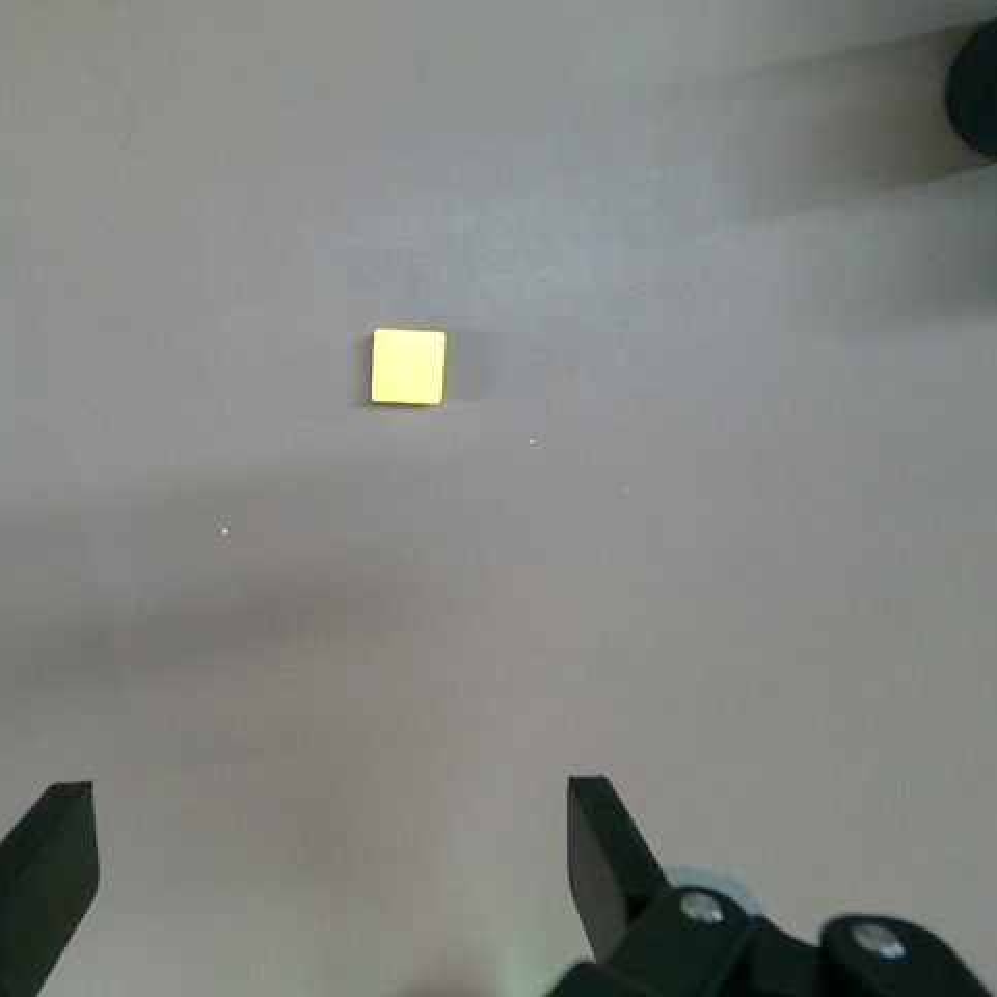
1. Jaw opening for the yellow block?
I'd put it at 2.0 inches.
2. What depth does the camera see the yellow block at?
The camera is 22.5 inches from the yellow block.
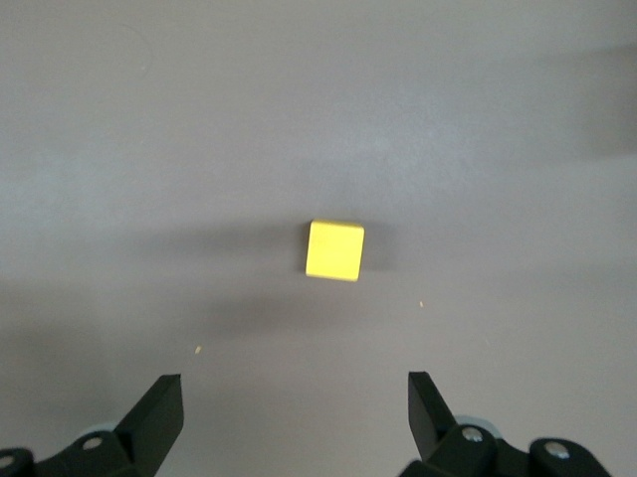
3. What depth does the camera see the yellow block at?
The camera is 14.2 inches from the yellow block.
